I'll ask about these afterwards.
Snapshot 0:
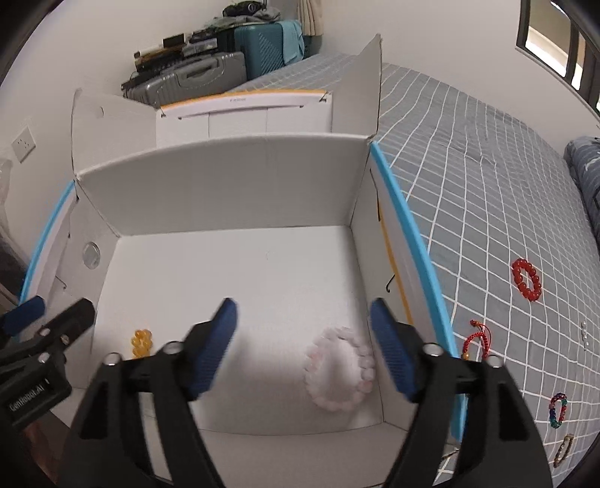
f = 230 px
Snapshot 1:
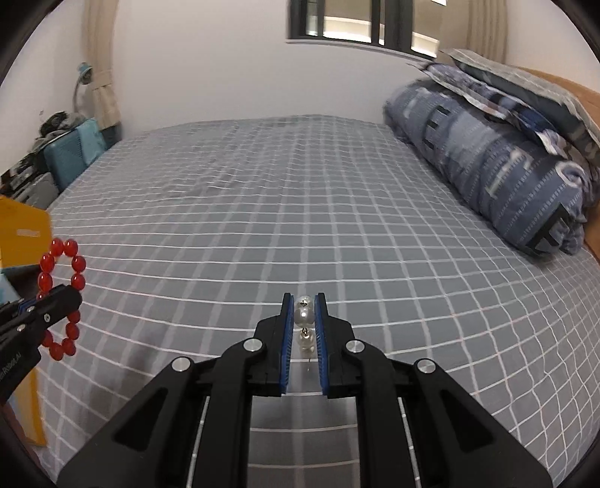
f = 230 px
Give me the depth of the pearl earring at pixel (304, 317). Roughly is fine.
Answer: 4 in.
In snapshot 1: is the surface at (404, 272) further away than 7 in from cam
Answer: Yes.
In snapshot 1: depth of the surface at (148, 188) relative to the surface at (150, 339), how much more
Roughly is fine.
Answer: 13 in.
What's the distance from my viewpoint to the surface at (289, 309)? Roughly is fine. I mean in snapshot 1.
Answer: 4 in.
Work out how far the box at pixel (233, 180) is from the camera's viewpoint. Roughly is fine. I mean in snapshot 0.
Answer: 8 in.
